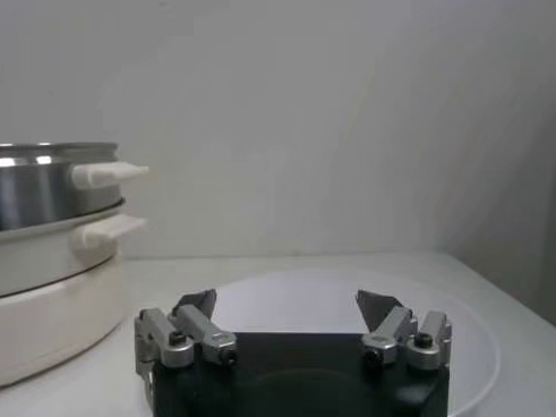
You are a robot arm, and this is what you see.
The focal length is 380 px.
Q1. Give me the range from the camera to the white plate at 278,297. If something is missing from the image, reply "not visible".
A1. 48.3 cm

Q2. Give me the depth of the spot at 284,85.
A2. 64.4 cm

Q3. Where in the image do you see the steamer, and how far from the camera (in cm)? If something is missing from the image, reply "not visible".
A3. 6,272, 31.4 cm

